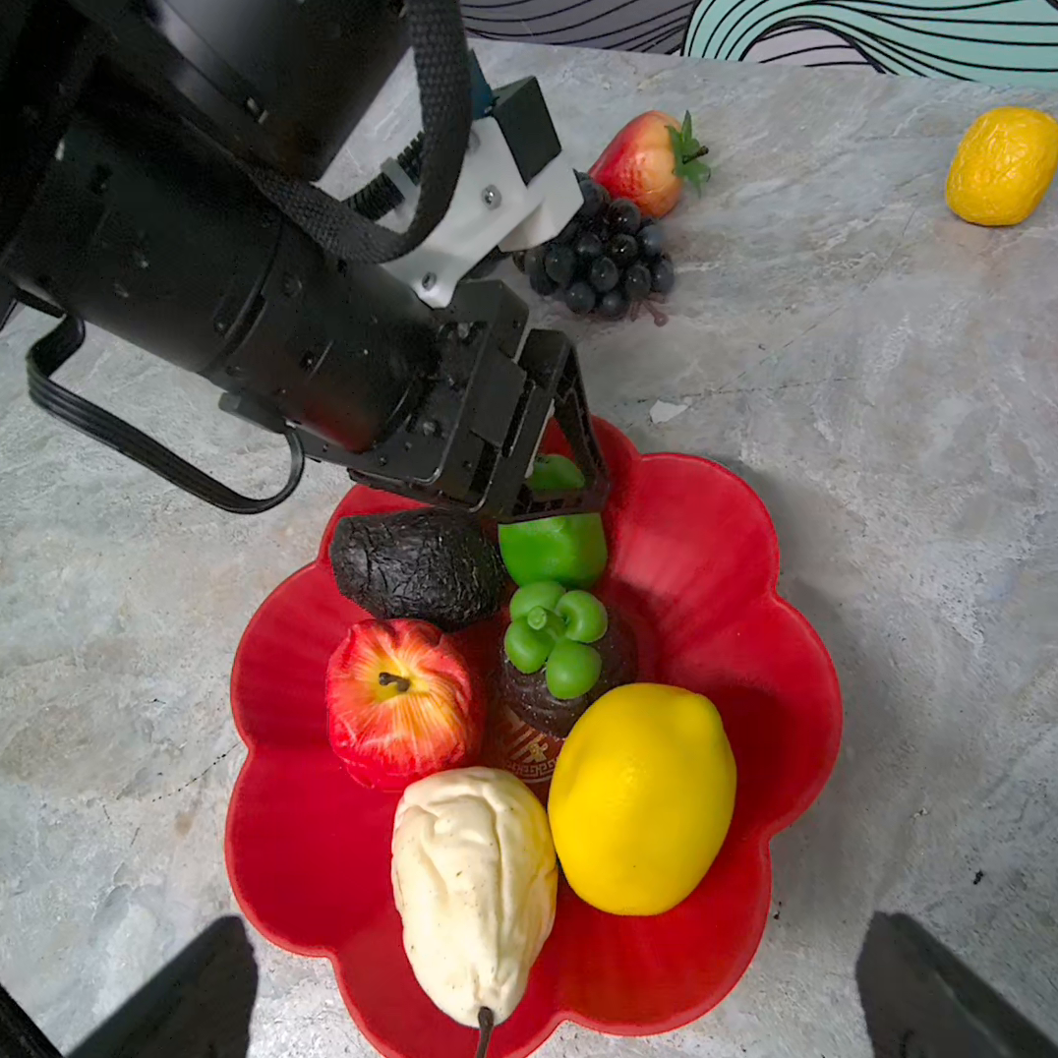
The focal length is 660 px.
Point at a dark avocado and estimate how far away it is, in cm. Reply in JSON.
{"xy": [417, 564], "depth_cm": 29.3}
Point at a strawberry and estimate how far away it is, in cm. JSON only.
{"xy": [648, 161], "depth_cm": 40.7}
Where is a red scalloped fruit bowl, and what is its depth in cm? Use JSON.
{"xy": [707, 564], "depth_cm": 29.8}
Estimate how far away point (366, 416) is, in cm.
21.4
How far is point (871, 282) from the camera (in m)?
0.387
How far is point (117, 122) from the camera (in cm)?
14.7
